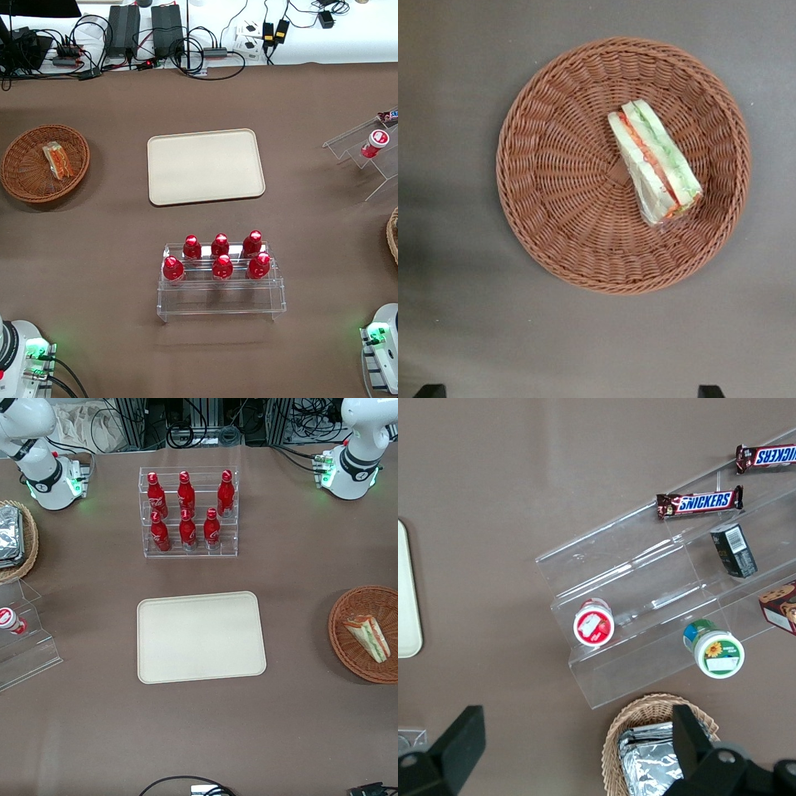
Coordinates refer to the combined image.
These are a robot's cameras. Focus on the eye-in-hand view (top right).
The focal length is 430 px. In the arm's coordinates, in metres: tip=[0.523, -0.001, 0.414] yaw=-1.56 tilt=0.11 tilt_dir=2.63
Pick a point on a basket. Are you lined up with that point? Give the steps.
Basket: at (572, 184)
Going straight down, the gripper lands at: (612, 216)
Offset right in the picture: about -0.051 m
Offset up in the picture: about 0.043 m
Picture right, in the arm's axes = (cos(yaw), sin(yaw)) = (cos(-1.56), sin(-1.56)) = (0.011, -1.000)
Picture up, in the arm's axes = (-sin(yaw), cos(yaw)) = (1.000, 0.011)
Move = offset right * picture right + offset up * picture up = -0.051 * (0.011, -1.000) + 0.043 * (1.000, 0.011) = (0.042, 0.051) m
Goal = tip + move = (0.523, -0.001) + (0.042, 0.051) = (0.565, 0.050) m
Length of the move = sqrt(0.042^2 + 0.051^2) = 0.066 m
Lined up (within 0.02 m)? 0.066 >= 0.02, so no
